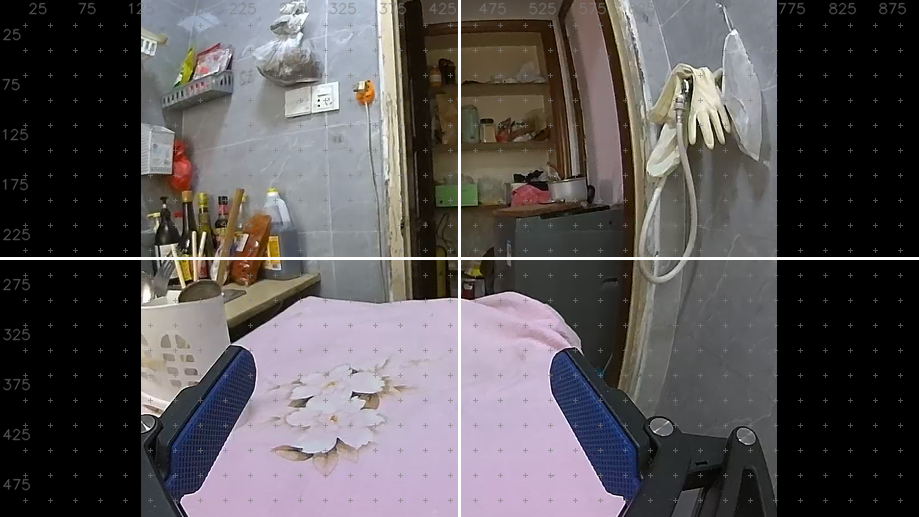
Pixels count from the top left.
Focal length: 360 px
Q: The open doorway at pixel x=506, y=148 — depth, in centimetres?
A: Close to 218.0 centimetres.
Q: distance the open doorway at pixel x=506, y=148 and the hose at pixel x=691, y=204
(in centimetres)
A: Around 156.0 centimetres, point to point.
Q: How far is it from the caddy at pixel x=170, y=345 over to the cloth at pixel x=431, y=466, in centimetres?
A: 25.3 centimetres or so.
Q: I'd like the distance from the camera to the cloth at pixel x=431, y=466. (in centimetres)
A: Around 24.5 centimetres.
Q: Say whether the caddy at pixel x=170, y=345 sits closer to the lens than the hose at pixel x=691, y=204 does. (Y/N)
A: Y
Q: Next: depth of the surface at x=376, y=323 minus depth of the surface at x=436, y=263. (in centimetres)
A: Around -133.6 centimetres, I think.
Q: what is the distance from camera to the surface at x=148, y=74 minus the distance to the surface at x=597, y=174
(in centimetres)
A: Around -104.7 centimetres, I think.
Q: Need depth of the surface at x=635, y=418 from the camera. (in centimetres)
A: It's roughly 7.7 centimetres from the lens.
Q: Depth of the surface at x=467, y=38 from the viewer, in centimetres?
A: 202.6 centimetres or so.
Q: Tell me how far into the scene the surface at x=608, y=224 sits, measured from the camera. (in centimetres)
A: Somewhere near 128.6 centimetres.
